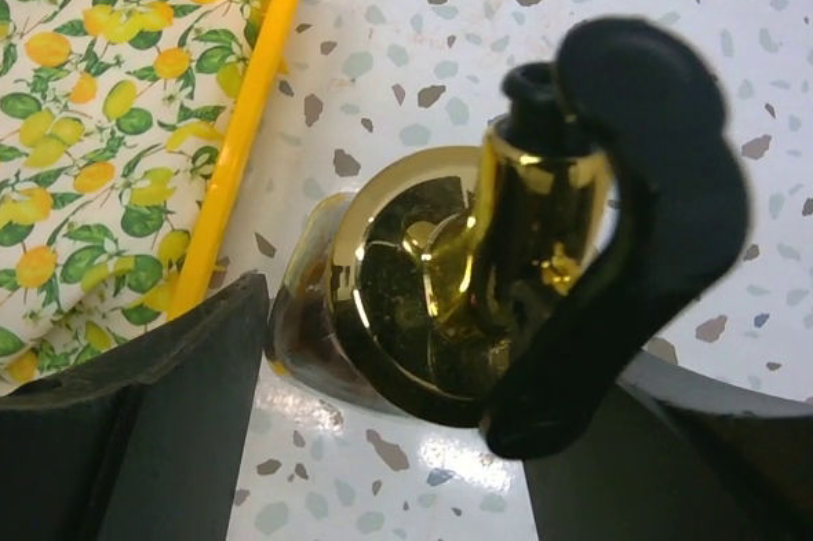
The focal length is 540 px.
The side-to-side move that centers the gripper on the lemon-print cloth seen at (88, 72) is 170 millimeters left.
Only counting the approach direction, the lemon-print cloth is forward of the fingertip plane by 183 millimeters.
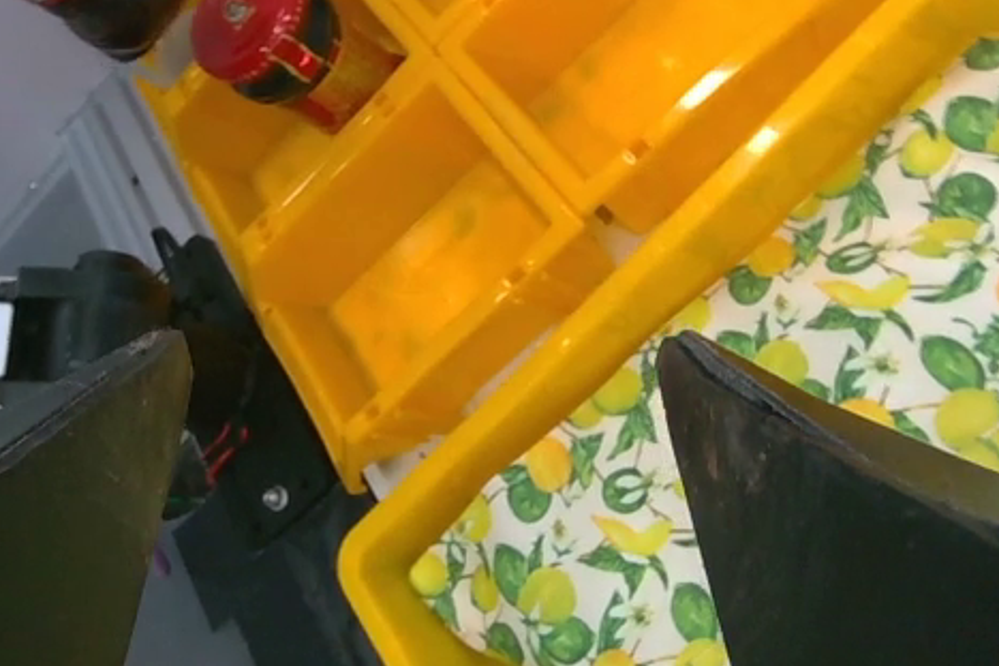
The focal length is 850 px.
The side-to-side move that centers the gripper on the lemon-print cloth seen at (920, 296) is 188 millimeters right.
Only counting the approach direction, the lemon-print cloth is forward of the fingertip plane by 107 millimeters.
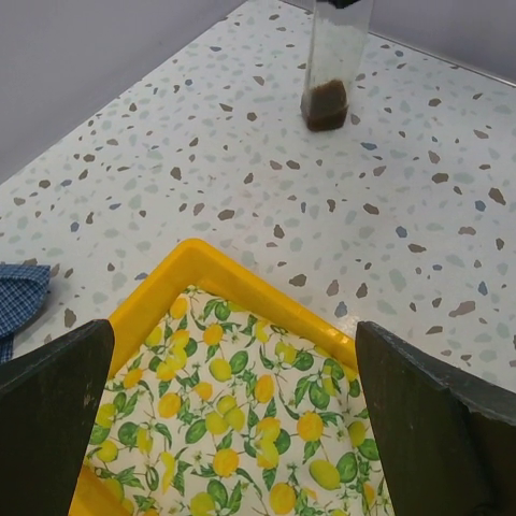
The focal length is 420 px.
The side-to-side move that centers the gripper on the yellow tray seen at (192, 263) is 56 millimeters left.
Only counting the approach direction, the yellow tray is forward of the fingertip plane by 210 millimeters.
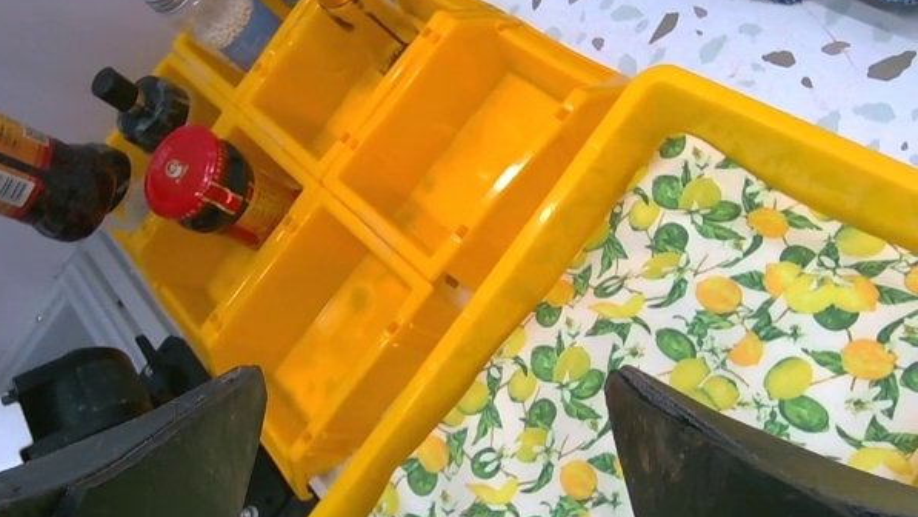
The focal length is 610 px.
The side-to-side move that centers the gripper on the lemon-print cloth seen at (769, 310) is 181 millimeters right.
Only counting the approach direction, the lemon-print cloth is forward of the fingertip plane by 126 millimeters.
